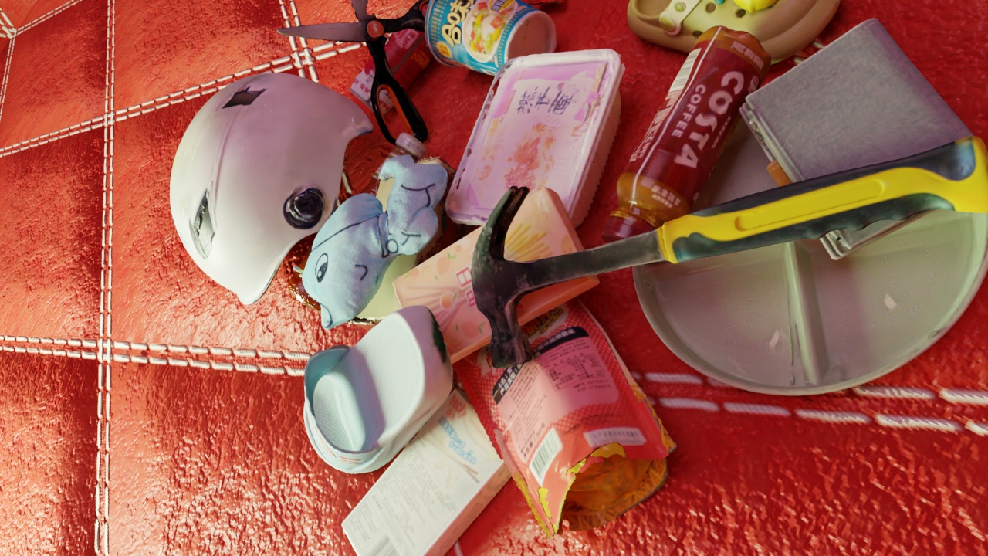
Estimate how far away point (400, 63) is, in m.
0.80
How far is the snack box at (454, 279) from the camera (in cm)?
56.2
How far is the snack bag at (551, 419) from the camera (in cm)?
53.8
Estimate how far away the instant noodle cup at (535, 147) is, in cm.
63.5
